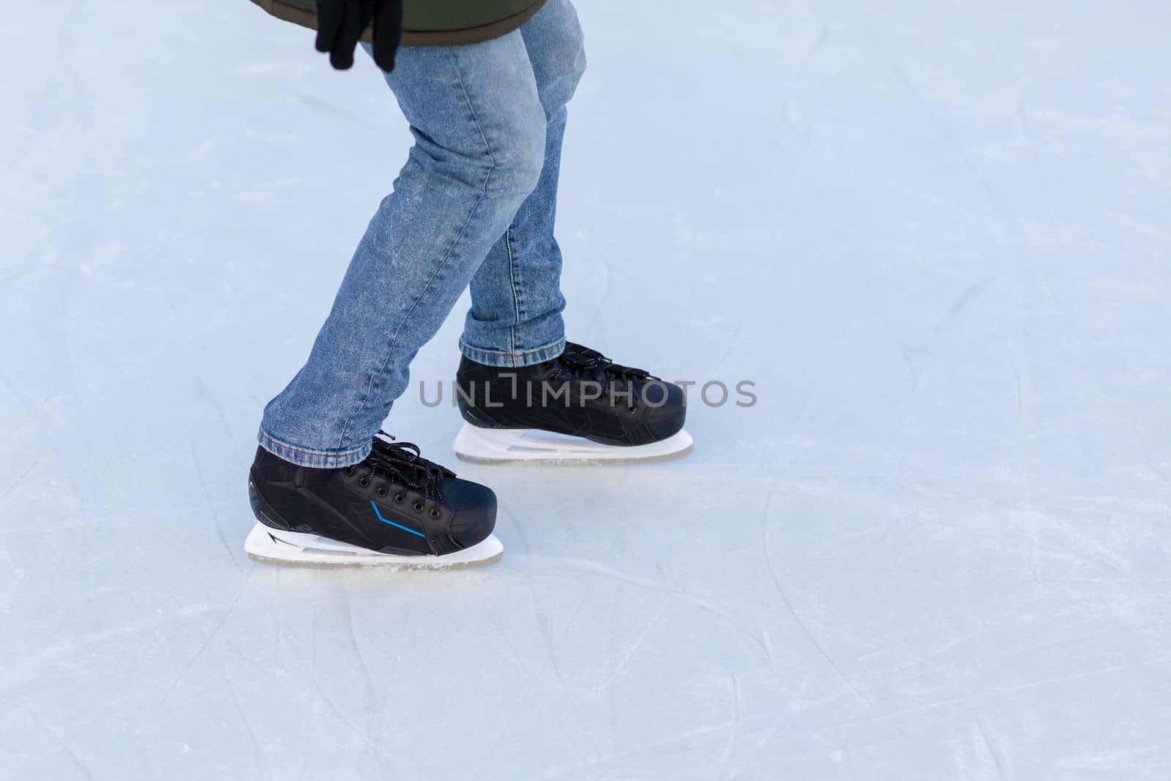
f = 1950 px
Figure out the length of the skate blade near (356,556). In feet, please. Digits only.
1.0
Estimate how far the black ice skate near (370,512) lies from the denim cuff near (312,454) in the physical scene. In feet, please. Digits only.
0.3
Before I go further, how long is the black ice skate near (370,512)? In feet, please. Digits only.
1.0
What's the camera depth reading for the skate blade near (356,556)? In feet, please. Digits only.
7.8
